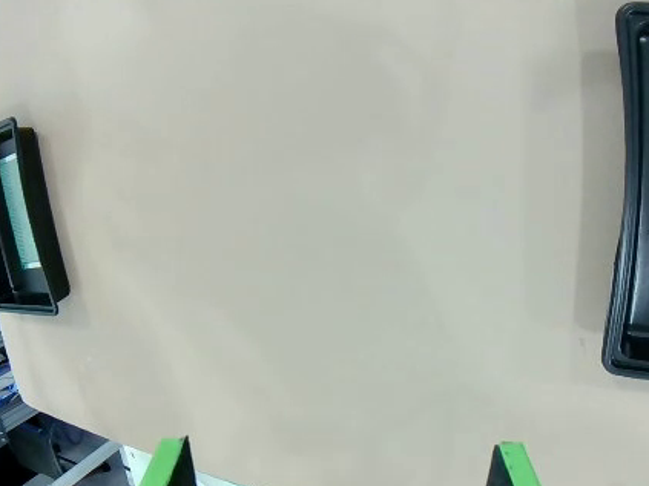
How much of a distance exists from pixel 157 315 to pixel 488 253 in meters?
0.278

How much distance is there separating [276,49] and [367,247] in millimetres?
139

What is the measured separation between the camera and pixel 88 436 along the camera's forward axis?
2138 millimetres

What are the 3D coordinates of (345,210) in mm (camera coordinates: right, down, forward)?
(13, -20, 343)

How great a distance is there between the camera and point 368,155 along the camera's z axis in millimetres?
327

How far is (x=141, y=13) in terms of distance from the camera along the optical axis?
37.6cm

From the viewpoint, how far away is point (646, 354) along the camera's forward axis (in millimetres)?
256

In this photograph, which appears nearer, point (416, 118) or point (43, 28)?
point (416, 118)

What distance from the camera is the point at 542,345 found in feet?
1.002

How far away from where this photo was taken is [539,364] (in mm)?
309

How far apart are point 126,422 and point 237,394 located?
0.547 feet

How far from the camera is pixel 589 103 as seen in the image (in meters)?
0.262

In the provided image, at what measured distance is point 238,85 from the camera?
35.4cm

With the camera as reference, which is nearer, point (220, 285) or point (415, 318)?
point (415, 318)

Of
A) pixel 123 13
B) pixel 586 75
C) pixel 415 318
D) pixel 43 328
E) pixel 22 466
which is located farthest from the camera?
pixel 22 466

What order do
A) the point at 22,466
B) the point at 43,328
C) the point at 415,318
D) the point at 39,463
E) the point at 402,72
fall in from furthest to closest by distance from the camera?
the point at 22,466 > the point at 39,463 > the point at 43,328 > the point at 415,318 > the point at 402,72

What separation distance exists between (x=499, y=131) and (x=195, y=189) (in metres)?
0.218

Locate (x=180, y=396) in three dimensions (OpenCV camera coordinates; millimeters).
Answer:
(-128, 134, 460)

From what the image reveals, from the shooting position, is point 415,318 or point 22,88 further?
point 22,88

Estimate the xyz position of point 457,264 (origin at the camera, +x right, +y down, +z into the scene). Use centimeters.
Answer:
(7.9, 1.2, 31.9)

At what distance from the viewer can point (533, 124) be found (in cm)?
27.9

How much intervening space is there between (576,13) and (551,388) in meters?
0.220

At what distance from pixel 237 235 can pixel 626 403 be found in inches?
11.17
